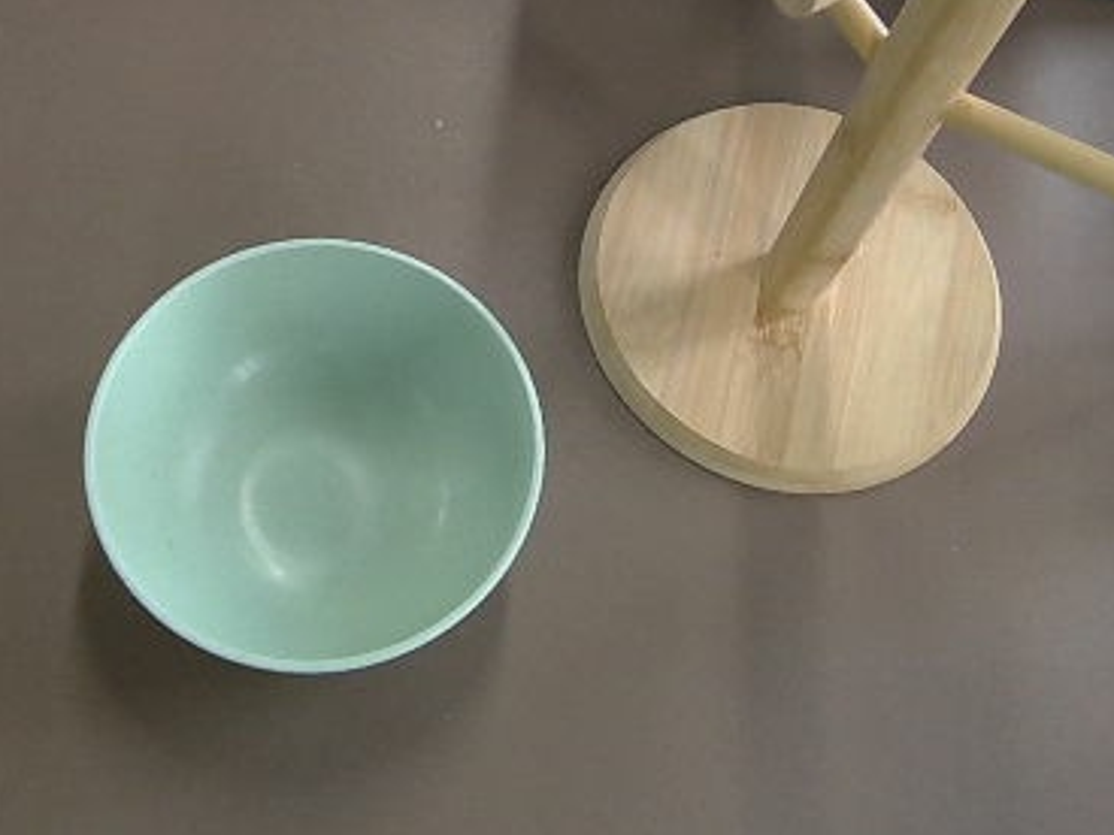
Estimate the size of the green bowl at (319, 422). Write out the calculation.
Real size ≈ 13.3 cm
Opposite edges: (86, 455), (543, 455)
Apparent size = 543 - 86 = 457 px
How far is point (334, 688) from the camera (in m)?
0.436
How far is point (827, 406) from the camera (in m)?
0.475
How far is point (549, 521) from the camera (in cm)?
46.3
